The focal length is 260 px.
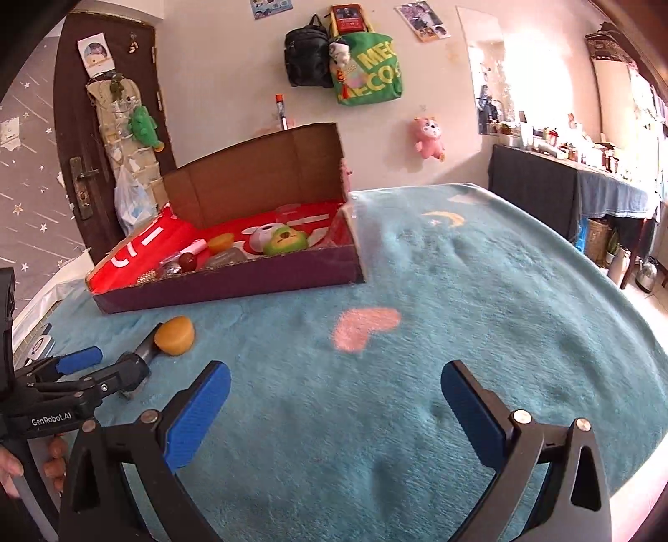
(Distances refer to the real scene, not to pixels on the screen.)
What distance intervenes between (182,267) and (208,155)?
23.6 cm

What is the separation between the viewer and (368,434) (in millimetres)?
108

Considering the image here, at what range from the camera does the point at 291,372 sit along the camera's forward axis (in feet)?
0.491

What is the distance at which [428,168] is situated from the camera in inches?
47.43

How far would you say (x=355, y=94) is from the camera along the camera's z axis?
892mm

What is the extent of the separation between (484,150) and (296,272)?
1.491 meters

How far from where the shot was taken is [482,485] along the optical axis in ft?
0.236

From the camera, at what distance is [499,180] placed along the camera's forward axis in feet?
3.632

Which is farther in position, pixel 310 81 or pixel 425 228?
pixel 310 81

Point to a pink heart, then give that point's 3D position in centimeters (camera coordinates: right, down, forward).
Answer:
(363, 327), at (1.9, 2.6, 17.1)

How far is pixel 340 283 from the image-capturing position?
0.217 m

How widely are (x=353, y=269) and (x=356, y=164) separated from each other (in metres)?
1.188

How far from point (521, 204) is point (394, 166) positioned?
27.29 inches

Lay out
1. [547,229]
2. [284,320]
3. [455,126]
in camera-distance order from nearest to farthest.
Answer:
[284,320], [547,229], [455,126]

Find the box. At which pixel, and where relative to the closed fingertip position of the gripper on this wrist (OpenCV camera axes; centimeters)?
(234, 284), offset (-8.9, -4.1, 8.2)

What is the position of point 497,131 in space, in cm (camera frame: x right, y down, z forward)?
(92.1, -89.4, 102.6)

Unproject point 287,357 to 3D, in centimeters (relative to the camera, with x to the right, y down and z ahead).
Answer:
(-3.1, 4.5, 16.0)

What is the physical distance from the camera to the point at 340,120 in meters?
1.076

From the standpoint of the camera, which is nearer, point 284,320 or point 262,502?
point 262,502
